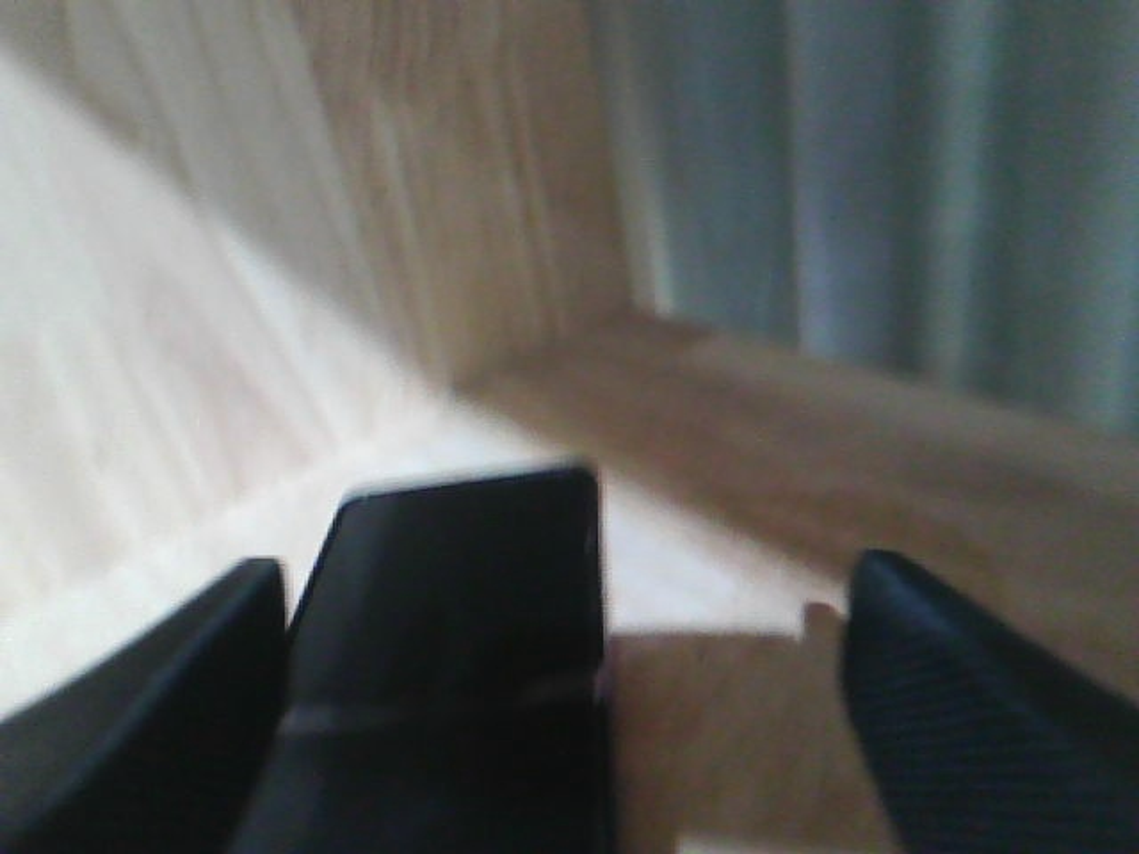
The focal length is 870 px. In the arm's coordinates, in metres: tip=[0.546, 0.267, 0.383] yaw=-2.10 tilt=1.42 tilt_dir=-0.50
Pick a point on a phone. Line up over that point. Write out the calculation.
Phone: pixel (444, 659)
Where the gripper would land: (624, 815)
Offset right in the image ≈ -0.039 m
Offset up in the image ≈ 0.048 m
Image right, in the arm's axes = (cos(yaw), sin(yaw)) = (cos(-2.10), sin(-2.10)) = (-0.505, -0.863)
Image up, in the arm's axes = (-sin(yaw), cos(yaw)) = (0.863, -0.505)
Move = offset right · image right + offset up · image up = -0.039 · (-0.505, -0.863) + 0.048 · (0.863, -0.505) = (0.061, 0.009) m
Target = tip + move = (0.546, 0.267) + (0.061, 0.009) = (0.607, 0.276) m
Length of the move = √(0.061² + 0.009²) = 0.062 m
Lined up before moving (within 0.02 m)? 0.062 ≥ 0.02, so no
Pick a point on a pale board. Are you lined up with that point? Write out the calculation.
Pale board: pixel (145, 408)
Where the gripper would land: (624, 815)
Offset right in the image ≈ -0.117 m
Offset up in the image ≈ 0.116 m
Image right, in the arm's axes = (cos(yaw), sin(yaw)) = (cos(-2.10), sin(-2.10)) = (-0.505, -0.863)
Image up, in the arm's axes = (-sin(yaw), cos(yaw)) = (0.863, -0.505)
Move = offset right · image right + offset up · image up = -0.117 · (-0.505, -0.863) + 0.116 · (0.863, -0.505) = (0.159, 0.042) m
Target = tip + move = (0.546, 0.267) + (0.159, 0.042) = (0.705, 0.309) m
Length of the move = √(0.159² + 0.042²) = 0.164 m
Lined up (within 0.02 m)? 0.164 ≥ 0.02, so no
